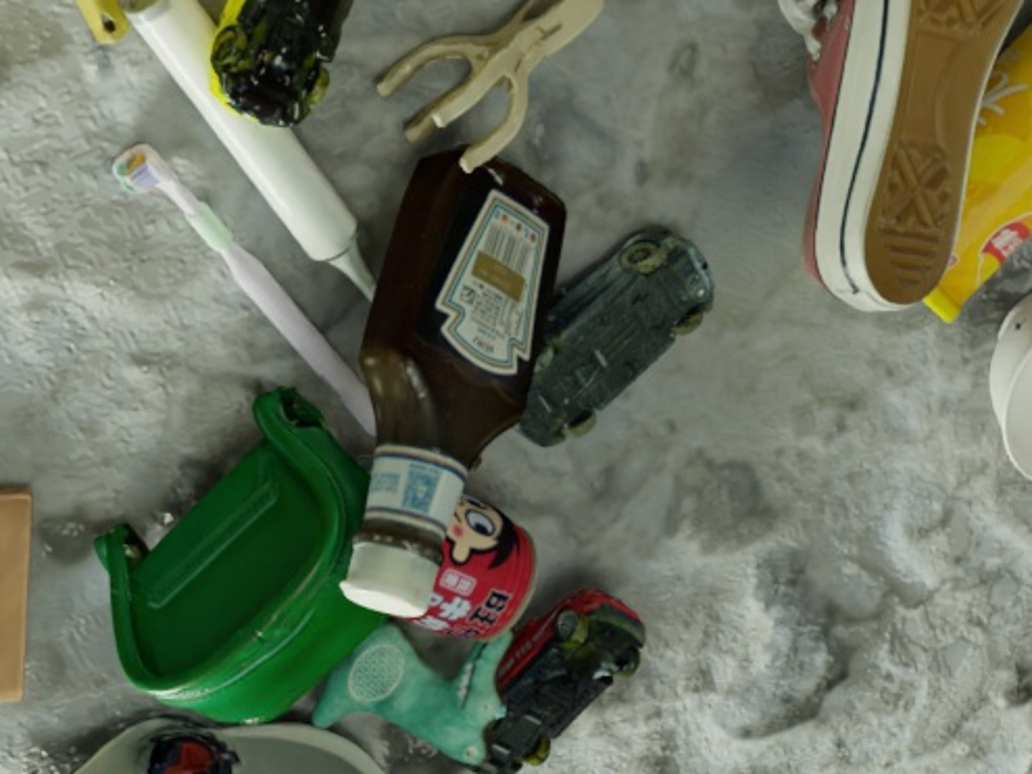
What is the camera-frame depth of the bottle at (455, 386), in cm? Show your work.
Edges: (500, 158), (378, 611)
Physical span across the view ≈ 19.7 cm
Apparent span = √((500 - 378)² + (611 - 158)²) = 469 px
Focal length ≈ 1910 px
Distance = focal length · physical span / apparent span = 1910 · 19.7 / 469 = 80.2 cm
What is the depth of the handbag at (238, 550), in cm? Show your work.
Edges: (127, 680), (365, 470)
Physical span across the view ≈ 13.9 cm
Apparent span = √((365 - 127)² + (680 - 470)²) = 317 px
Distance = focal length · physical span / apparent span = 1910 · 13.9 / 317 = 83.8 cm
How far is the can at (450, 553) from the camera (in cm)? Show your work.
Edges: (355, 536), (534, 580)
Physical span across the view ≈ 8.7 cm
Apparent span = √((534 - 355)² + (580 - 536)²) = 184 px
Distance = focal length · physical span / apparent span = 1910 · 8.7 / 184 = 90.3 cm
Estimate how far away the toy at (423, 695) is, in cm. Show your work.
Edges: (312, 709), (503, 709)
Physical span across the view ≈ 9.5 cm
Apparent span = 503 - 312 = 191 px
Distance = focal length · physical span / apparent span = 1910 · 9.5 / 191 = 95.0 cm
